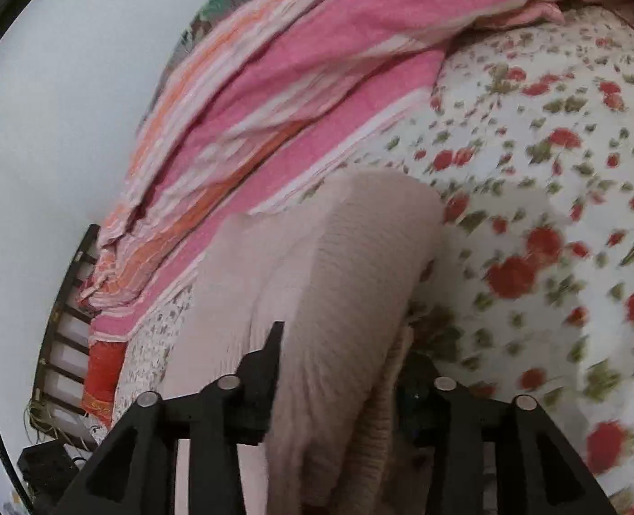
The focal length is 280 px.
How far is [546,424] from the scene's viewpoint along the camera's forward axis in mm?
48

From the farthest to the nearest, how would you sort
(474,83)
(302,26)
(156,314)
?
1. (156,314)
2. (302,26)
3. (474,83)

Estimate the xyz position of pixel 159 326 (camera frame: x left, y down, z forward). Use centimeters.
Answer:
(31.1, 13.2, 47.3)

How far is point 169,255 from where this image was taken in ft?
1.845

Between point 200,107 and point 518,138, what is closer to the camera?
point 518,138

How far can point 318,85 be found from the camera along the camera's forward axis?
0.850 ft

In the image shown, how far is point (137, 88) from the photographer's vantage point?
19.32 inches

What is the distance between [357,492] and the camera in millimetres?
70

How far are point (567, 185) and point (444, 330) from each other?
0.097 meters

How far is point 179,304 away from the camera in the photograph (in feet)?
1.409

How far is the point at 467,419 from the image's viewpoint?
0.059m

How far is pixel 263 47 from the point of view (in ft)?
0.766

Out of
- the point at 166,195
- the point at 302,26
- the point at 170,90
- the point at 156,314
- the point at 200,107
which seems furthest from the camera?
the point at 156,314

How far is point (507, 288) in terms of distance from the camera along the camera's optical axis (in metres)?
0.099

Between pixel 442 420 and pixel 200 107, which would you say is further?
pixel 200 107

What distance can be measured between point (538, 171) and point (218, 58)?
1.102 feet

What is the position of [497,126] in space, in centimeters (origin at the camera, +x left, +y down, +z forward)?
(-11.8, -8.8, 14.3)

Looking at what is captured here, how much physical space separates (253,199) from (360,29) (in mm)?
238

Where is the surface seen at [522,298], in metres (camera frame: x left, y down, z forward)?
(-0.084, 0.017, 0.091)

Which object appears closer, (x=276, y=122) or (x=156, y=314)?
(x=276, y=122)

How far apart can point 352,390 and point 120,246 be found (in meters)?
0.689

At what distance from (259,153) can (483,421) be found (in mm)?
357

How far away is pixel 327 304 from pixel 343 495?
70 millimetres
